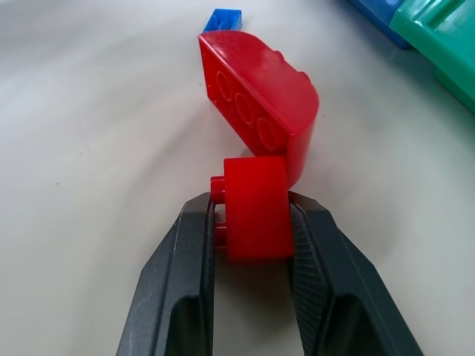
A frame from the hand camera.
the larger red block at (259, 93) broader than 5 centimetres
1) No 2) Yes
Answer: 1
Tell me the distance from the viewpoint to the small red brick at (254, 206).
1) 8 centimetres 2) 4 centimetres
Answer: 1
